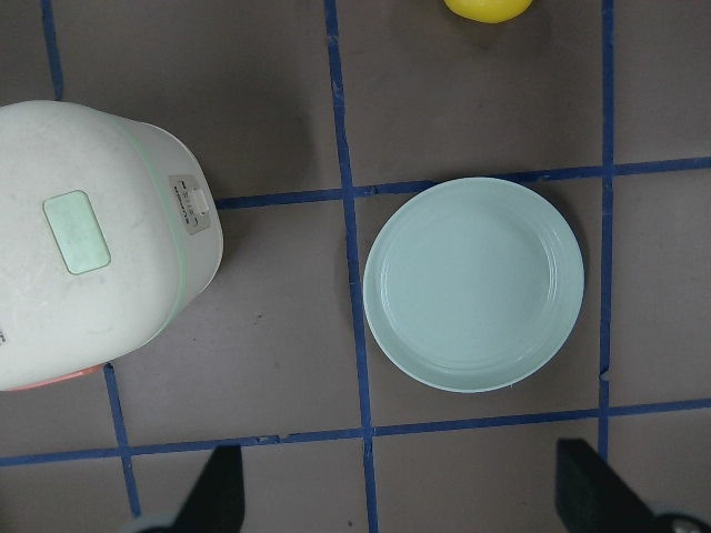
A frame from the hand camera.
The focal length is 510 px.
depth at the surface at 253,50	45.1 cm
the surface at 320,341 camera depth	50.6 cm
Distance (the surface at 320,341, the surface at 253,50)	27.5 cm
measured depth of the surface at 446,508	54.4 cm
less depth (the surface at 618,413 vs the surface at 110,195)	The surface at 110,195
